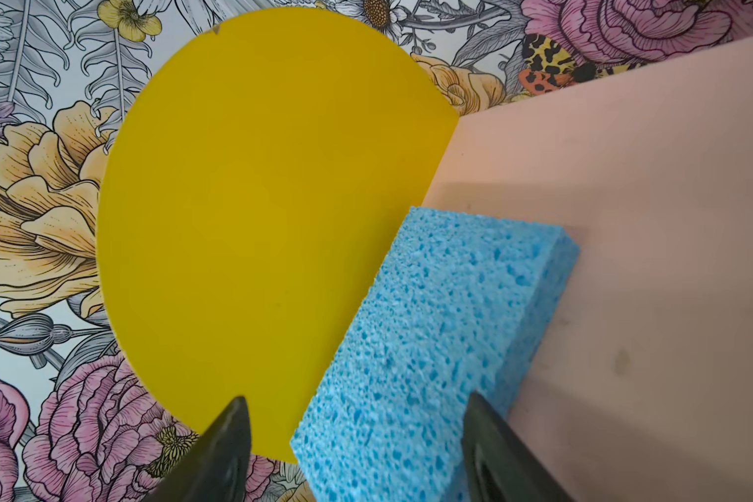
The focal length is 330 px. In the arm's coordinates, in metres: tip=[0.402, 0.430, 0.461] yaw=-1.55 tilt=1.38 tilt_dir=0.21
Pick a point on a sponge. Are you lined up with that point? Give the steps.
Sponge: at (456, 311)
Going straight down, the gripper lands at: (415, 438)
Error right in the picture ≈ 0.025 m
Error up in the picture ≈ 0.033 m
Picture right, in the arm's axes = (cos(yaw), sin(yaw)) = (cos(-1.55), sin(-1.55)) = (0.021, -1.000)
Picture up, in the arm's axes = (-sin(yaw), cos(yaw)) = (1.000, 0.021)
Move = error right × picture right + error up × picture up = 0.025 × (0.021, -1.000) + 0.033 × (1.000, 0.021) = (0.034, -0.024) m
Target = tip + move = (0.402, 0.430) + (0.034, -0.024) = (0.436, 0.406) m
Distance to move = √(0.034² + (-0.024)²) = 0.042 m
Lined up (within 0.02 m)? 0.042 ≥ 0.02, so no
